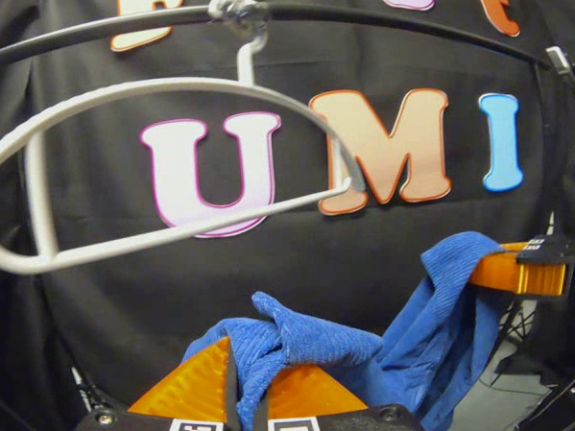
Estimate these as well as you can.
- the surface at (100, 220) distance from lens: 573 millimeters
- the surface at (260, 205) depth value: 614 millimeters
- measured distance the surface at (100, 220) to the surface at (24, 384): 511 millimeters
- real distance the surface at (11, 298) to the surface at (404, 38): 1127 millimeters
